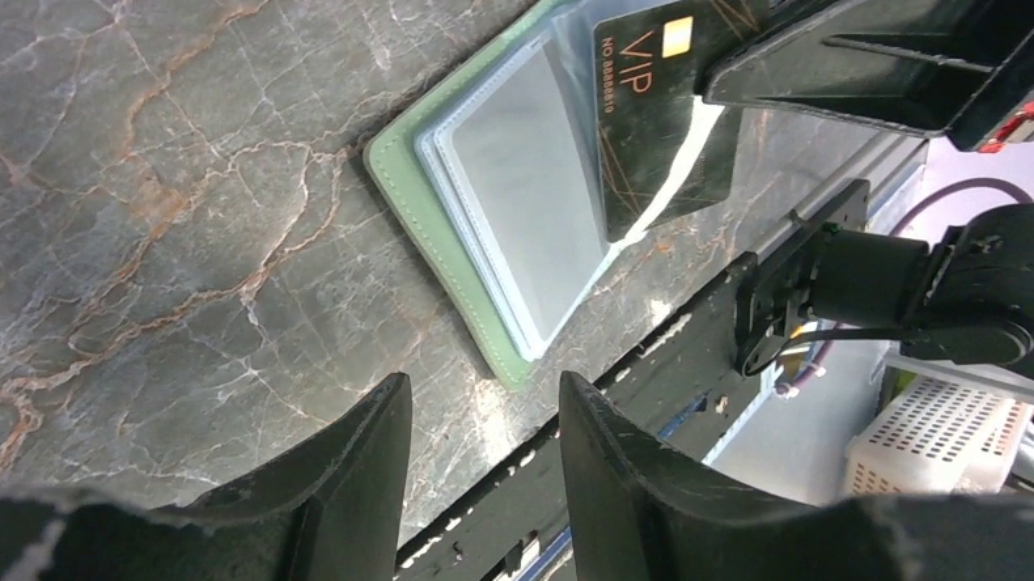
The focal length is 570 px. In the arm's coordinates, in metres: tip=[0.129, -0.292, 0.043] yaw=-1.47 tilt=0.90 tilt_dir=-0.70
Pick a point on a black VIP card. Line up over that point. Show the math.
Black VIP card: pixel (656, 46)
Where the gripper would land: (403, 350)
Gap right in the image ≈ 0.075 m
Gap up in the image ≈ 0.089 m
Image right, in the arm's axes = (cos(yaw), sin(yaw)) = (cos(-1.47), sin(-1.47)) = (0.101, -0.995)
Image up, in the arm's axes = (-sin(yaw), cos(yaw)) = (0.995, 0.101)
Move = gap right × image right + gap up × image up = 0.075 × (0.101, -0.995) + 0.089 × (0.995, 0.101) = (0.096, -0.066) m
New position = tip + move = (0.129, -0.292) + (0.096, -0.066) = (0.225, -0.358) m
Length of the move = √(0.096² + (-0.066)²) = 0.116 m
Lined up before the move (within 0.02 m)? 0.116 ≥ 0.02, so no
